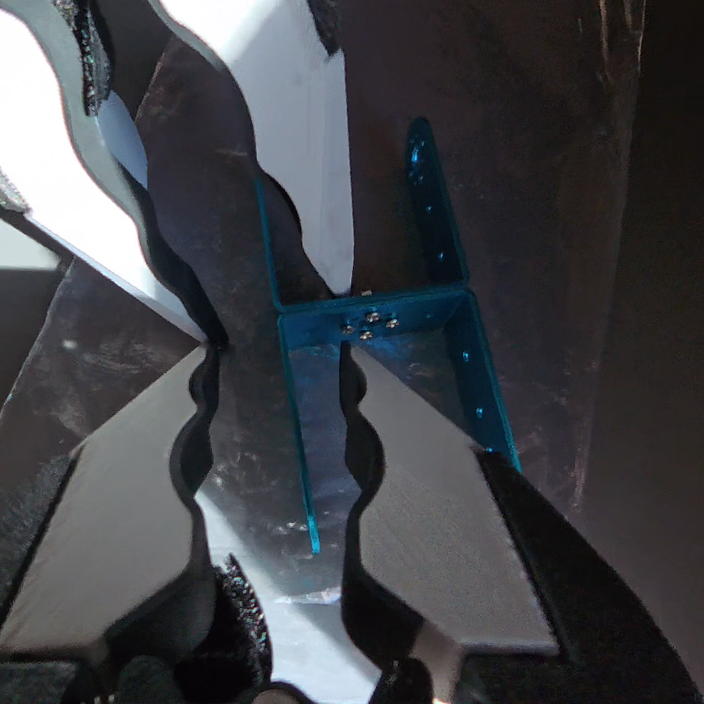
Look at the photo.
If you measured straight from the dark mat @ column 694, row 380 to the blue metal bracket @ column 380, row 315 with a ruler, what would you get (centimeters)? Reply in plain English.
From the dark mat @ column 694, row 380 to the blue metal bracket @ column 380, row 315 it is 10.8 cm.

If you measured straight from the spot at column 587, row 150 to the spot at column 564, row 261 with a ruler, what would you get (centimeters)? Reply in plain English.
From the spot at column 587, row 150 to the spot at column 564, row 261 it is 4.7 cm.

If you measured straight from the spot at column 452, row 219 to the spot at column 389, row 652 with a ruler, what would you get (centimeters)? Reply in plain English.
From the spot at column 452, row 219 to the spot at column 389, row 652 it is 12.3 cm.

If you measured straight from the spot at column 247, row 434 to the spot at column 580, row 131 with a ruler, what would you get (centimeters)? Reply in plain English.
From the spot at column 247, row 434 to the spot at column 580, row 131 it is 16.6 cm.

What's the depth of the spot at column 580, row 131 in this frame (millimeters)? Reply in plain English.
From where the picture was taken, the spot at column 580, row 131 is about 207 mm away.

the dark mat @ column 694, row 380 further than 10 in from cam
No

